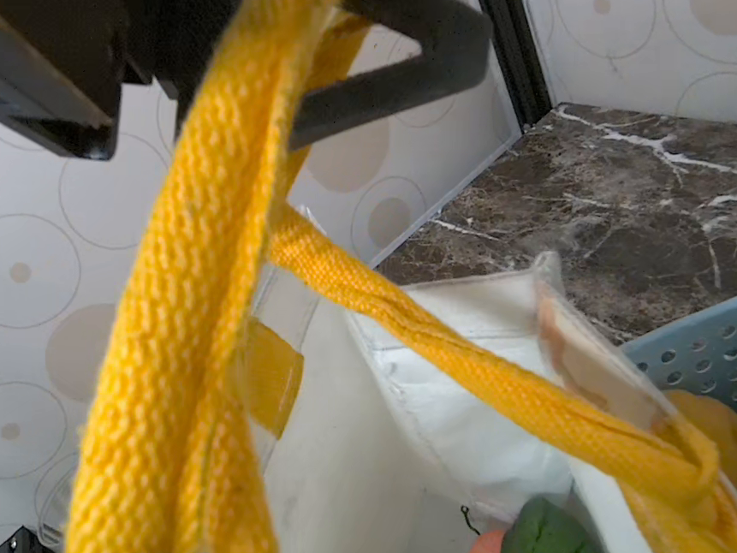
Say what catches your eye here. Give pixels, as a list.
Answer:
- yellow handles [168,388]
- bag [345,459]

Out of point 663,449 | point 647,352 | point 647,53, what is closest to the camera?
point 663,449

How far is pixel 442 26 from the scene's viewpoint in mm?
138

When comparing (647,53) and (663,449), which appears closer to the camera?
(663,449)

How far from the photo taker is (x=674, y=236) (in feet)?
1.587

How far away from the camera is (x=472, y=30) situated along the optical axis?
140 millimetres

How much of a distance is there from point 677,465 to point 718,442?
0.170 m

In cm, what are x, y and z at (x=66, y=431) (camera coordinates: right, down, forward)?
(-31.7, 15.2, 55.7)

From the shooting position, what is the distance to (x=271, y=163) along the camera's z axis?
3.13 inches

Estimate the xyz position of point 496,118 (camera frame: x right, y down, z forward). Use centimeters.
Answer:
(14.6, -17.9, 72.8)

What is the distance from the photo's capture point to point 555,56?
67.2cm

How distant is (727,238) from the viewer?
1.522ft

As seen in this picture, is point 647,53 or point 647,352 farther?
point 647,53

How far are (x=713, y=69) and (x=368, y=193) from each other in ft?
1.071

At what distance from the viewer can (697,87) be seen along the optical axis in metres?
0.569

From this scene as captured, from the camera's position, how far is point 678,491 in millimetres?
156

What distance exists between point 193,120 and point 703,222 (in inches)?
19.22

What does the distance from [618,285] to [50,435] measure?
54.1 centimetres
